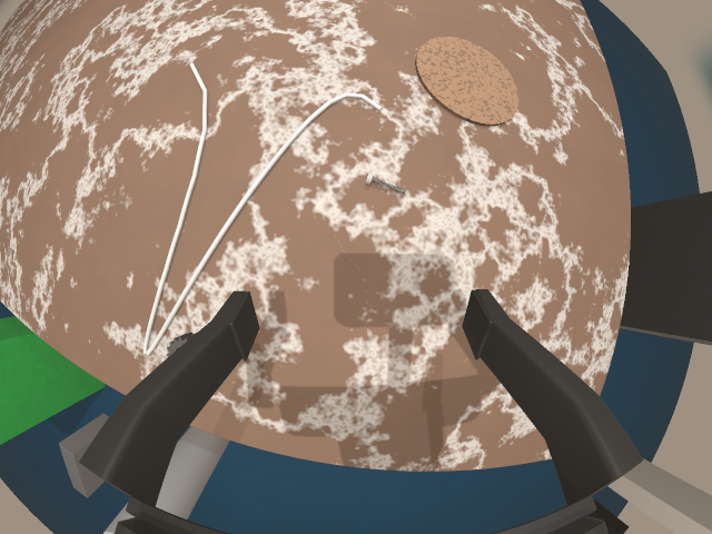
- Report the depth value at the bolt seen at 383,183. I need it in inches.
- It's roughly 6.7 inches from the lens.
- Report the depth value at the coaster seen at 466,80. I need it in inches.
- It's roughly 7.1 inches from the lens.
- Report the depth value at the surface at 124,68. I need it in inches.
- It's roughly 6.1 inches from the lens.
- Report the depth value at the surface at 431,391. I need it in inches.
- It's roughly 7.0 inches from the lens.
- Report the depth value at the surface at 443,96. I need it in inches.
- It's roughly 7.0 inches from the lens.
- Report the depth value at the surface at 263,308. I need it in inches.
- It's roughly 6.6 inches from the lens.
